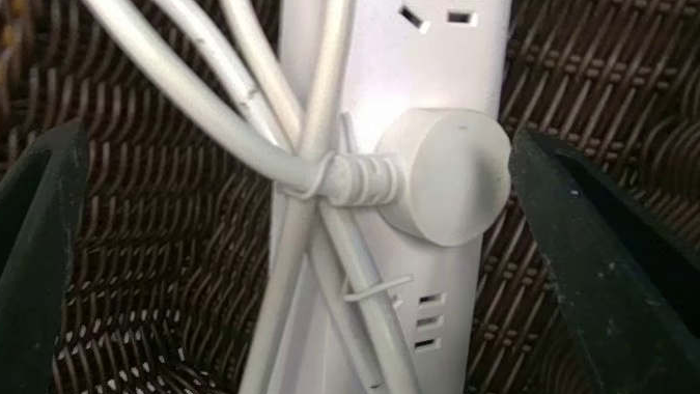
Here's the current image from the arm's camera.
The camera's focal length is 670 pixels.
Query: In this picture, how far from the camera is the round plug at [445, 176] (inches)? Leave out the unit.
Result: 6.3
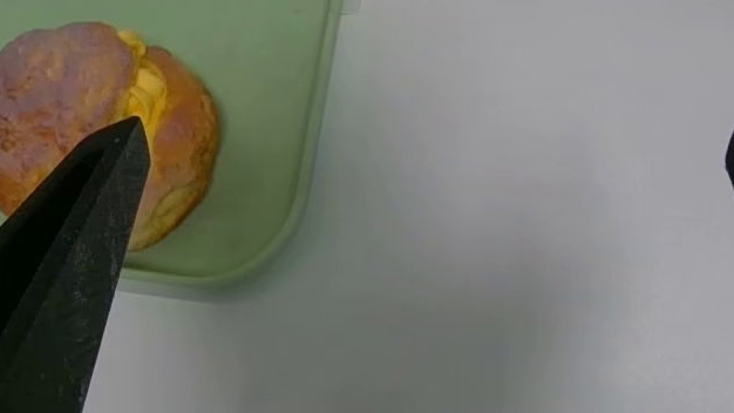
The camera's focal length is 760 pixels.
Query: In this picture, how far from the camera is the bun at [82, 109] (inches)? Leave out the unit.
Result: 8.7
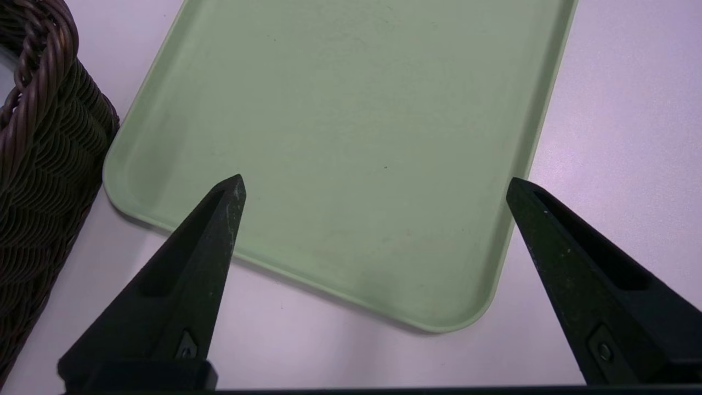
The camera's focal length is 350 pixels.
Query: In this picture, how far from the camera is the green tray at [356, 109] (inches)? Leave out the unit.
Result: 9.8
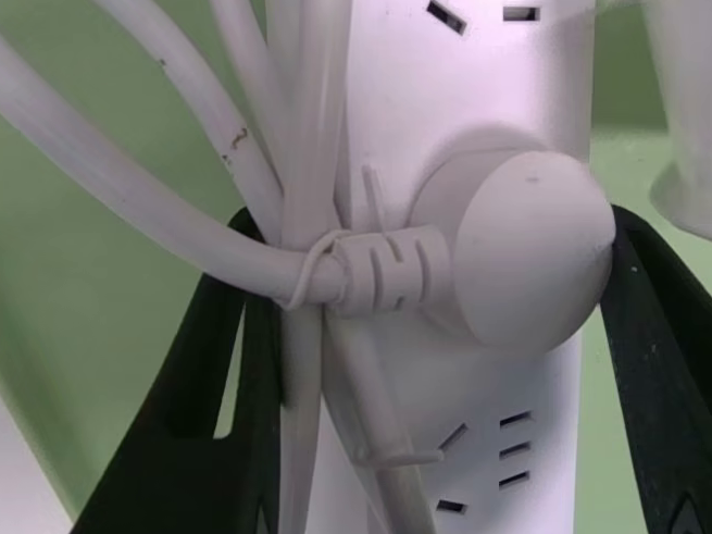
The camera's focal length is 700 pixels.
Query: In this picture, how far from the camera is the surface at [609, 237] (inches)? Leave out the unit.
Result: 4.6
